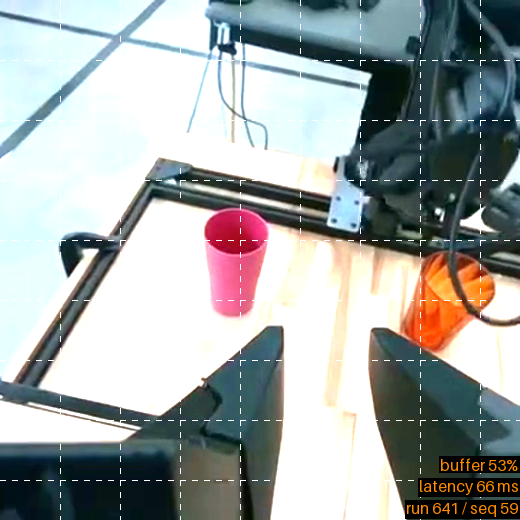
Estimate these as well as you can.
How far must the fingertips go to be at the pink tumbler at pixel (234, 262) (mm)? 424
